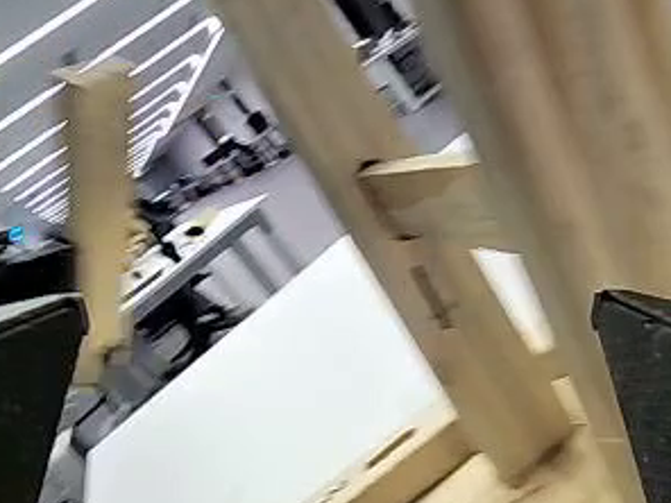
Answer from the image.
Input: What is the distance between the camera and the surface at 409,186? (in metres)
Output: around 0.209 metres
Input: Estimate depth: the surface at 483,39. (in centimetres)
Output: around 11.9 centimetres
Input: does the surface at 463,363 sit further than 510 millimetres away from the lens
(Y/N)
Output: N
